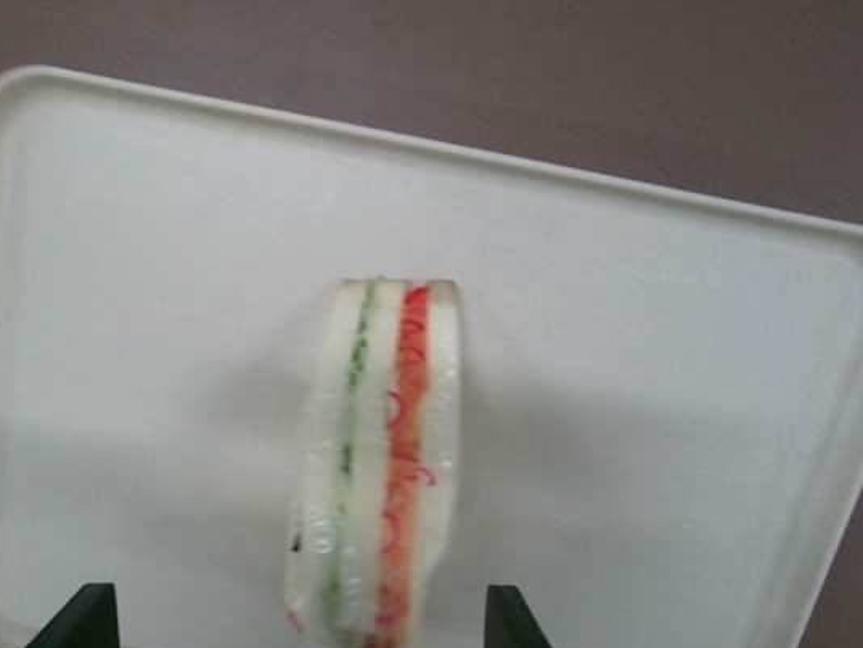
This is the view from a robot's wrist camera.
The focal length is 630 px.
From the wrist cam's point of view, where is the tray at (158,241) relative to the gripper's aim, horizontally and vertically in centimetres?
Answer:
Move 6.7 cm to the left and 9.8 cm up.
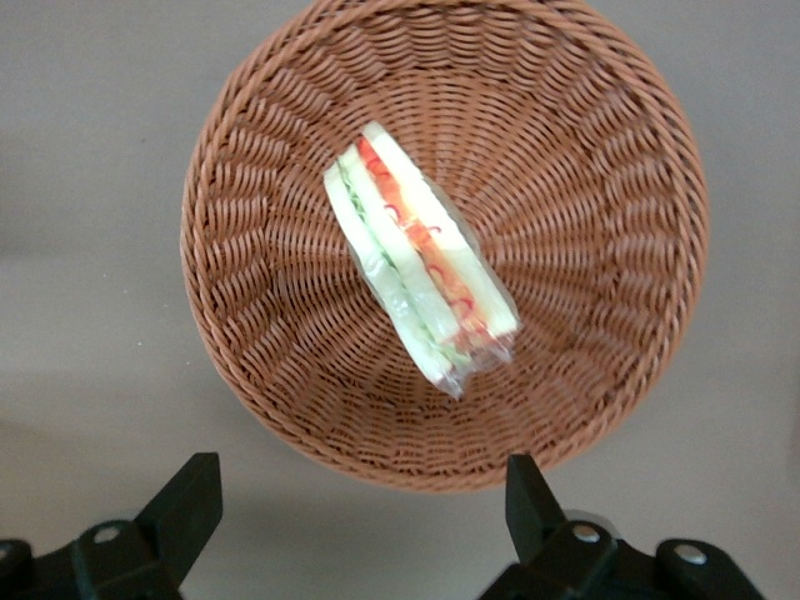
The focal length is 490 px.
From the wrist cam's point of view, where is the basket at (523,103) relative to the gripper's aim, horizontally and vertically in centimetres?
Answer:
Move 8.5 cm to the right and 15.1 cm up.
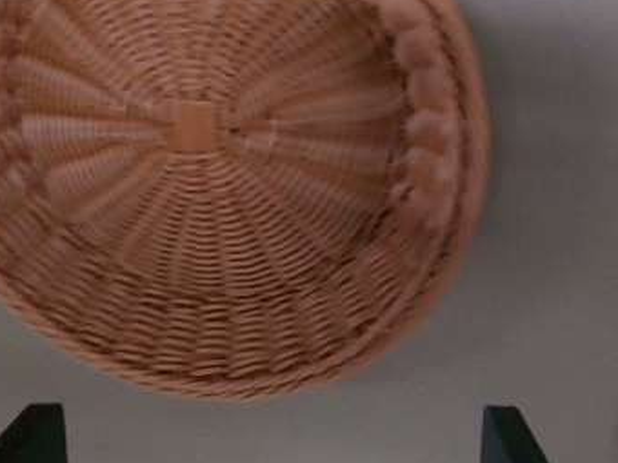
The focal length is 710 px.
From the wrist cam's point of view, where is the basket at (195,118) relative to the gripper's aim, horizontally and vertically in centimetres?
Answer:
Move 5.9 cm to the left and 5.3 cm up.
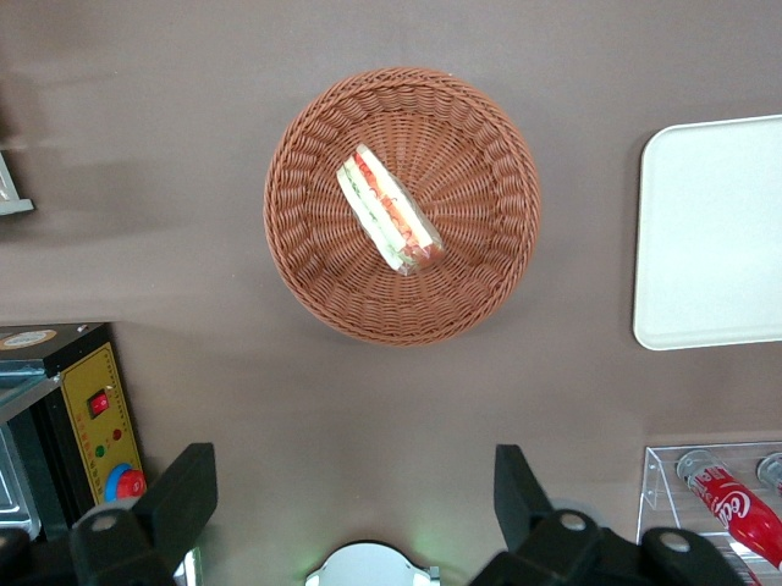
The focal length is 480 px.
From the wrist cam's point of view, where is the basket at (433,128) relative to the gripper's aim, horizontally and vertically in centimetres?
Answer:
Move 5.7 cm to the right and 17.7 cm up.
